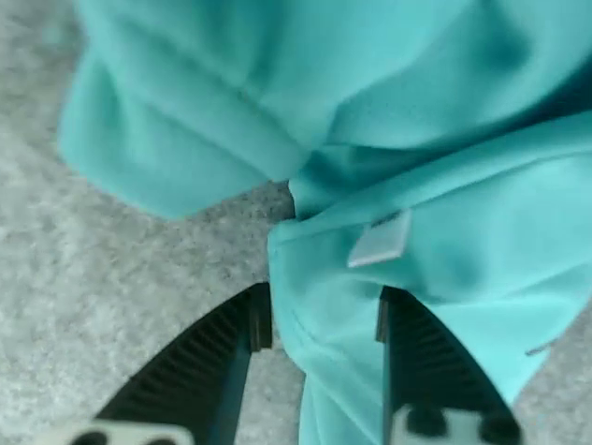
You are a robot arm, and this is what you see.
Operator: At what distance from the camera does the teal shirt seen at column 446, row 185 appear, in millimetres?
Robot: about 124 millimetres
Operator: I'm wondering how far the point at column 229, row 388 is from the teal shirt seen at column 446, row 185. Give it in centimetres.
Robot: about 8.2 centimetres
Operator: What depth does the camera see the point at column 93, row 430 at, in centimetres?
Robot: about 7.2 centimetres
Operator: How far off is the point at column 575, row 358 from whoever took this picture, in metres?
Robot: about 0.169 metres
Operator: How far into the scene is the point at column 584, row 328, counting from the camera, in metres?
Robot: about 0.163 metres
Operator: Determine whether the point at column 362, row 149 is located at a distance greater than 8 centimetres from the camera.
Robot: yes
